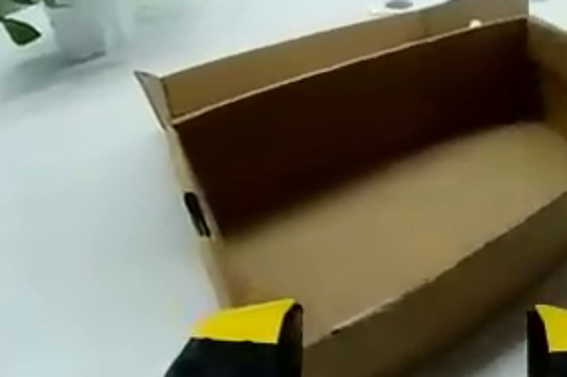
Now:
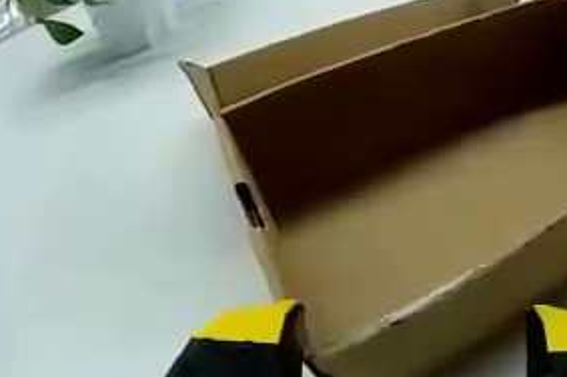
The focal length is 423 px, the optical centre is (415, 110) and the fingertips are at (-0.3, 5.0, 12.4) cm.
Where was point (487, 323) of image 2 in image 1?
[427, 339]
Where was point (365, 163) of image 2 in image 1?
[312, 178]
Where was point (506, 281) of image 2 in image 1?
[443, 297]
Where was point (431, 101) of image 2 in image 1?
[379, 119]
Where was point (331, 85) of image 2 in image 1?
[281, 100]
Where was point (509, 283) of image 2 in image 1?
[446, 300]
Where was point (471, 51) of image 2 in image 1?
[420, 72]
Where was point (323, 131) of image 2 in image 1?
[272, 145]
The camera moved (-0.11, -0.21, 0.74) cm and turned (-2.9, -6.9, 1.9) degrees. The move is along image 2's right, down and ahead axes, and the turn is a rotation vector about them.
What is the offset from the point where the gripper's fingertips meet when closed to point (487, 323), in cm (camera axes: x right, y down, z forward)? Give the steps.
In image 1: (427, 339)
Lens distortion: too large to triangulate
Estimated depth ≈ 17.5 cm
Right of the camera ≈ 3.3 cm
Down from the camera ≈ 9.8 cm
Offset = (right, down, depth) − fingertips = (3.3, 9.8, 17.5) − (-0.3, 5.0, 12.4) = (3.6, 4.8, 5.1) cm
Between the fingers? no
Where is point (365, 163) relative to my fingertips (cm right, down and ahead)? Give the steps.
In image 1: (312, 178)
Lens distortion: small
Corrected for the turn = (312, 178) rotated by (2.9, 6.9, -1.9) degrees = (367, 157)
Disparity in y = 157 − 163 = -6 px, too small to triangulate
Estimated depth ≈ 29.7 cm
Right of the camera = (x − centre x) × depth / focal length = (365 − 415) × 29.7 / 423 = -3.5 cm
Down from the camera = (y − centre y) × depth / focal length = (163 − 110) × 29.7 / 423 = 3.7 cm
Offset = (right, down, depth) − fingertips = (-3.5, 3.7, 29.7) − (-0.3, 5.0, 12.4) = (-3.2, -1.3, 17.3) cm
Between the fingers? no
